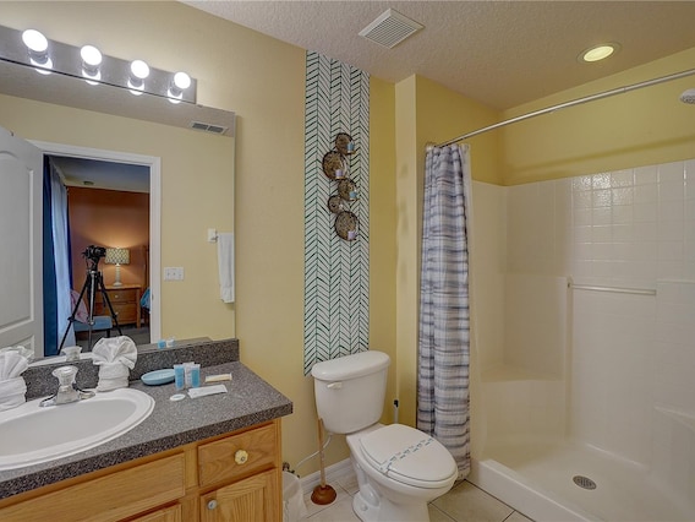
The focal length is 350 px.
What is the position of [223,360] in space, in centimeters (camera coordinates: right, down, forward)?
(-58, 46, 161)

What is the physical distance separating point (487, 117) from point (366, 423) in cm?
236

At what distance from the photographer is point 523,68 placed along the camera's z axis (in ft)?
6.80

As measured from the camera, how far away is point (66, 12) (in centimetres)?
132

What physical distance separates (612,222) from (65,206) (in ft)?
9.42

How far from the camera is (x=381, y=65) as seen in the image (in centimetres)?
205

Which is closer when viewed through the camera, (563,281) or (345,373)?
(345,373)

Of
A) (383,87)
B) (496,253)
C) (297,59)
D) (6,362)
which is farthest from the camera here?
(496,253)

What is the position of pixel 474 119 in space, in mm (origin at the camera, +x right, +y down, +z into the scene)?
(938, -1045, 2547)

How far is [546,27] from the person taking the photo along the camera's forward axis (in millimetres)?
1686

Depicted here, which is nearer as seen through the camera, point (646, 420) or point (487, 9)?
point (487, 9)

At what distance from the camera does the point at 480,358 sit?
2543mm

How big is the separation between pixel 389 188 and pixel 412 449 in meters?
1.50

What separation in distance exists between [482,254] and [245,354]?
185 centimetres

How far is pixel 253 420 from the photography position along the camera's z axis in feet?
3.63

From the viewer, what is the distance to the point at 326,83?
1.97 m

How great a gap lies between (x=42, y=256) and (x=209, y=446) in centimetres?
93

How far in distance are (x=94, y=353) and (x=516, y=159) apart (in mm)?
2883

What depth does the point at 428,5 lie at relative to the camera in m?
1.56

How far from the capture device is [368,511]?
1705 mm

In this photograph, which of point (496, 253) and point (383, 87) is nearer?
point (383, 87)

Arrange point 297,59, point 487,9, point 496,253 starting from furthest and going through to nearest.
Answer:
point 496,253 → point 297,59 → point 487,9

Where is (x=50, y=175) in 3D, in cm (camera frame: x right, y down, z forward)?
(-109, -31, 128)
